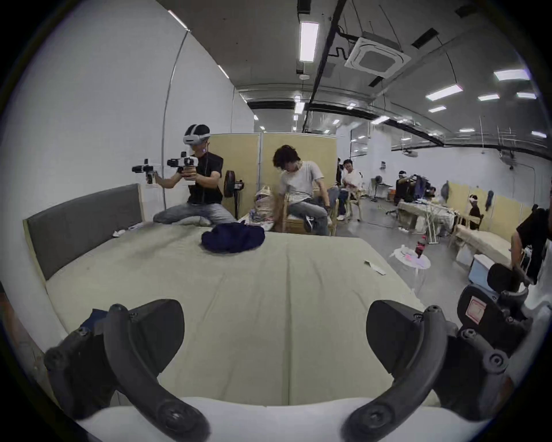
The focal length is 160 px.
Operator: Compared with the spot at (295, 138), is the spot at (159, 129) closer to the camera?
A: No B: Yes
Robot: B
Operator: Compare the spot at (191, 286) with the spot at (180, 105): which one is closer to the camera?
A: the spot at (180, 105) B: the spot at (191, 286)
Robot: B
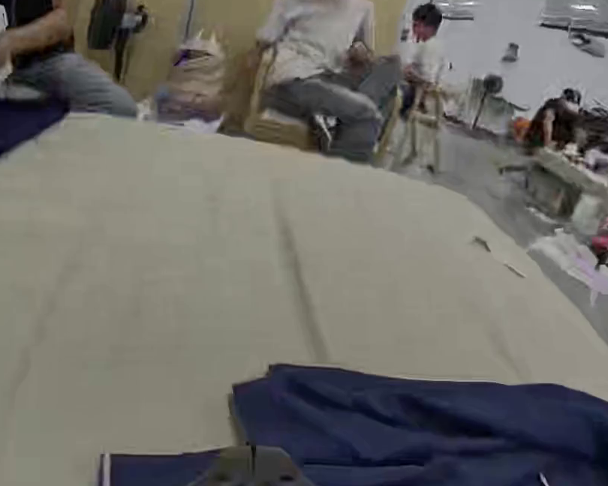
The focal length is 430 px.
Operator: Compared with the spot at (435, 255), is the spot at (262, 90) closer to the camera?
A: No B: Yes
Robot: A
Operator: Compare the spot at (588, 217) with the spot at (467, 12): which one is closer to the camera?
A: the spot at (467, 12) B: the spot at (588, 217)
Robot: B
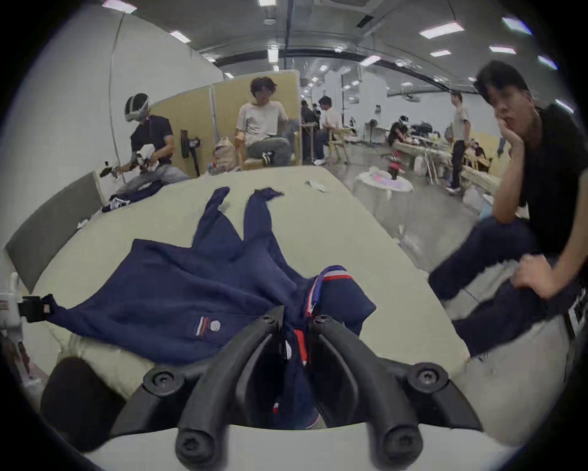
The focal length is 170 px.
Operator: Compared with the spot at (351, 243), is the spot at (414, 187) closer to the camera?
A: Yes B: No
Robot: B
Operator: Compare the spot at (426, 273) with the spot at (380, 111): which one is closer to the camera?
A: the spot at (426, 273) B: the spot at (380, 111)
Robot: A
